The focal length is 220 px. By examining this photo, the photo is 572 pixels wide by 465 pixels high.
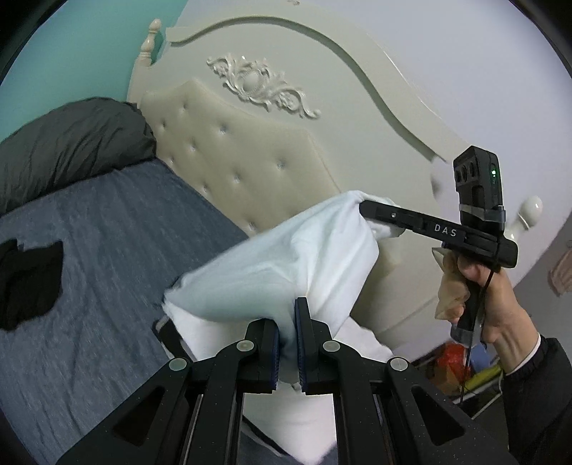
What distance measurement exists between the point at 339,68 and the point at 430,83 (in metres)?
0.183

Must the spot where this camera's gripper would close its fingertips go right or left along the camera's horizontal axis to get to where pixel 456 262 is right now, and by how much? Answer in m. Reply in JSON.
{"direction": "right", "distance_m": 0.173}

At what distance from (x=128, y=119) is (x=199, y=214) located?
0.456 metres

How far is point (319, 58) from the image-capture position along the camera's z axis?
0.338 metres

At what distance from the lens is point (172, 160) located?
0.653 metres

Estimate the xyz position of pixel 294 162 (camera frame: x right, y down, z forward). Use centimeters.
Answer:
(2.3, -17.3, 46.4)

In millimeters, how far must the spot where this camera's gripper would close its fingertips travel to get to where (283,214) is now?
413

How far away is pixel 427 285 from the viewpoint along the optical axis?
0.438m

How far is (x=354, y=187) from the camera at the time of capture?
0.438m

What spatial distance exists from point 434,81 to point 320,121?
0.859 feet

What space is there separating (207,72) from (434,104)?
1.885 feet

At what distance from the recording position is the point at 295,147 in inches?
17.69

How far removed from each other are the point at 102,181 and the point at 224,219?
17.96 inches

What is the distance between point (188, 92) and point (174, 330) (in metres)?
0.631

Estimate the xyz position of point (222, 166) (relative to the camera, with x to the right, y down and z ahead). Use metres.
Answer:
(-0.167, -0.203, 0.560)

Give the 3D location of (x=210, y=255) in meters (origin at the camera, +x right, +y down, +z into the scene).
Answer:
(-0.185, 0.035, 0.531)

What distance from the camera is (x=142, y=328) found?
354 mm

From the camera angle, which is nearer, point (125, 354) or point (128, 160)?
point (125, 354)

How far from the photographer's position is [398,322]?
1.686ft

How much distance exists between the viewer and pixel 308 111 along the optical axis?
16.02 inches

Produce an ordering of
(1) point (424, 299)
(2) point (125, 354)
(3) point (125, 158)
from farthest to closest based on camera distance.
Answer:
(3) point (125, 158) → (1) point (424, 299) → (2) point (125, 354)

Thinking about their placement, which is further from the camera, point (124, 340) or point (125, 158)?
point (125, 158)

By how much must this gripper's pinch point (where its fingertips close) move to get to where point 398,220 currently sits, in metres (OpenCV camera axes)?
(0.104, -0.054, 0.050)

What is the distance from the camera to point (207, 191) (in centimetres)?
62.8

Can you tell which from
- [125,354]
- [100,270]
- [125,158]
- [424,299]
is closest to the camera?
[125,354]

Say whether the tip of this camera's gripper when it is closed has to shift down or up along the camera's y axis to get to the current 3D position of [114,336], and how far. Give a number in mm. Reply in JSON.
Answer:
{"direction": "down", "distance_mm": 153}
